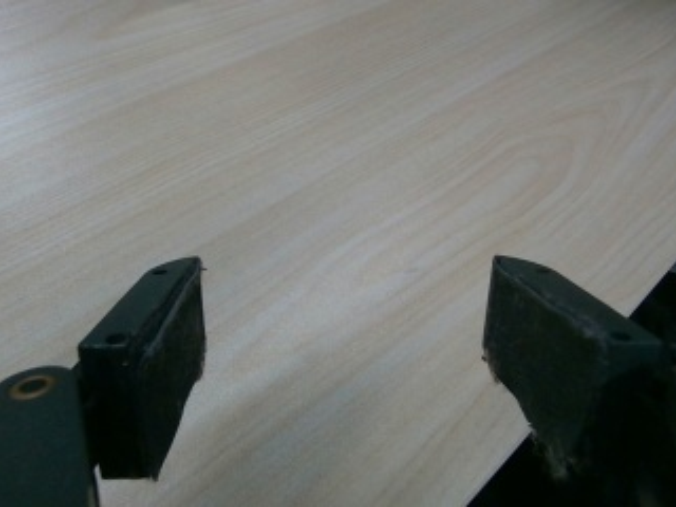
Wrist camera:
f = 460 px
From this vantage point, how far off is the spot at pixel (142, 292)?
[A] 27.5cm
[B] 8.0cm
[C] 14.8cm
B
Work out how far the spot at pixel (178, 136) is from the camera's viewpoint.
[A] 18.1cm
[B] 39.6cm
A
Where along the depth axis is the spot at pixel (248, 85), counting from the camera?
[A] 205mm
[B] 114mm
A
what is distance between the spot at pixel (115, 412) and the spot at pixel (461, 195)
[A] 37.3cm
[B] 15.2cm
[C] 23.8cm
B
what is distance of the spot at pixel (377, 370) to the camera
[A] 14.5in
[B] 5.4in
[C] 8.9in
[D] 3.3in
B
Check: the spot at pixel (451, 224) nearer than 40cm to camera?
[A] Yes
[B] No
A
